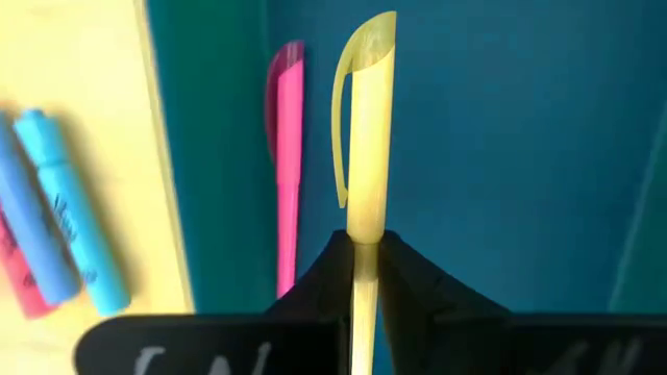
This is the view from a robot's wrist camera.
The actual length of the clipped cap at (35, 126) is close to 0.028 metres.
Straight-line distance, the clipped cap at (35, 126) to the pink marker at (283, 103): 0.133 metres.
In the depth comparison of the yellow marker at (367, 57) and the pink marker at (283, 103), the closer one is the yellow marker.
